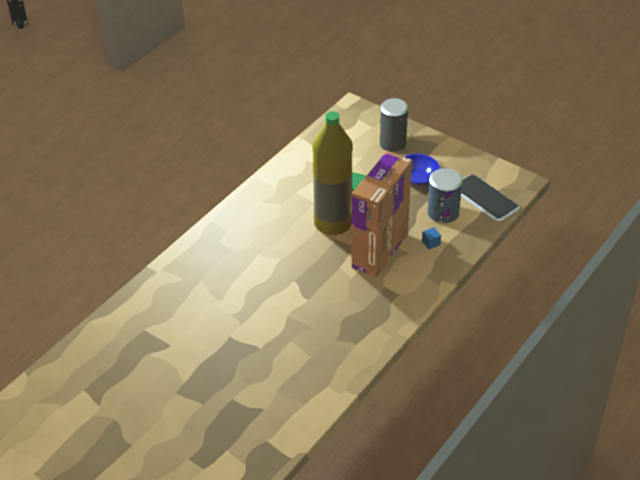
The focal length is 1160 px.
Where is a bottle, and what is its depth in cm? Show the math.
Pixel: (332, 177)
Edges: (313, 173), (352, 173)
Size in pixels = 352 − 313 = 39 px
Actual size ≈ 8.5 cm
Depth = focal length × actual size ÷ size in pixels = 1160 × 8.5 ÷ 39 = 252.8 cm
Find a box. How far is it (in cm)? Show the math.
Pixel: (380, 213)
Edges: (376, 276), (383, 154)
Size in pixels = √((383 − 376)² + (276 − 154)²) = 122 px
Actual size ≈ 26.7 cm
Depth = focal length × actual size ÷ size in pixels = 1160 × 26.7 ÷ 122 = 253.9 cm
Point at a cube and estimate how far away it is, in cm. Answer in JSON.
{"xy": [431, 238], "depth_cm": 258.9}
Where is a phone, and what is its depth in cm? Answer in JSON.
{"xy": [487, 198], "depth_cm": 271.4}
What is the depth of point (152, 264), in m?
2.585
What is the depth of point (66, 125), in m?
4.382
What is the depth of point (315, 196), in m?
2.591
